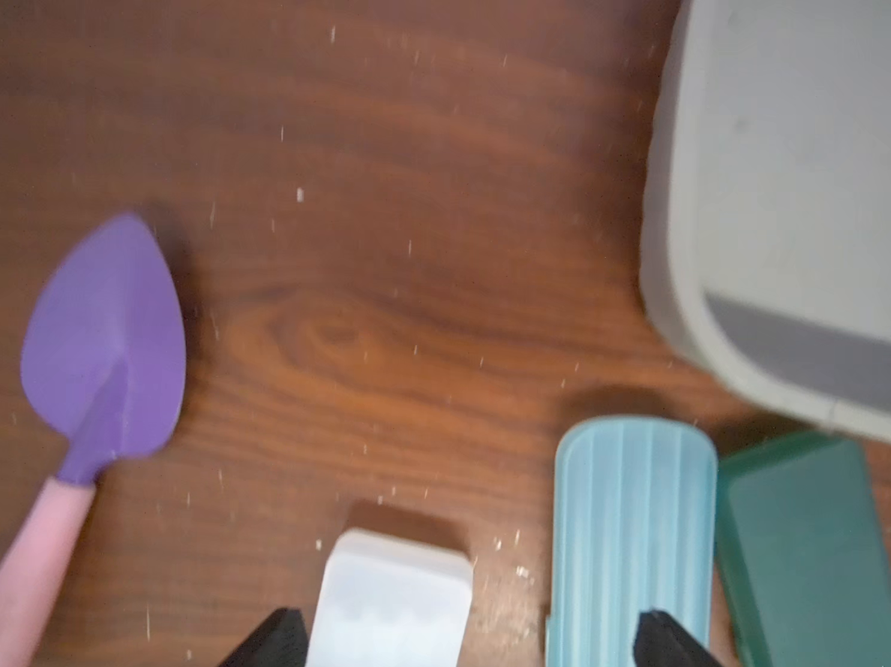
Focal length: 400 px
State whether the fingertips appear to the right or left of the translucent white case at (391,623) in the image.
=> right
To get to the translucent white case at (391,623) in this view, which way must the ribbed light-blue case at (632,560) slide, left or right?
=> left
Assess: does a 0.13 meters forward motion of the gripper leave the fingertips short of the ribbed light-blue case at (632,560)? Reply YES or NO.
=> NO
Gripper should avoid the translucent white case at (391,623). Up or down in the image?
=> up
